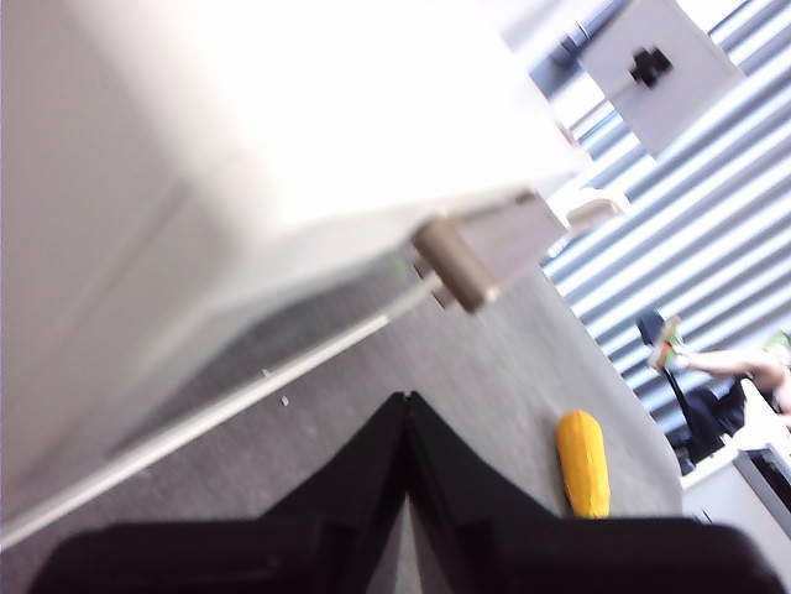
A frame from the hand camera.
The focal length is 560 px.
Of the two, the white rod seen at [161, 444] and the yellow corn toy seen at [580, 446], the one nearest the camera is the white rod.
